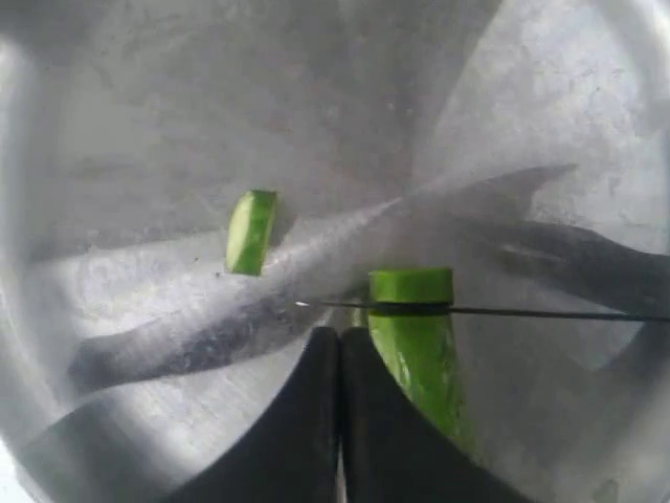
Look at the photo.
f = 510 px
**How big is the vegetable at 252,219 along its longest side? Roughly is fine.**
I'd guess 24mm.

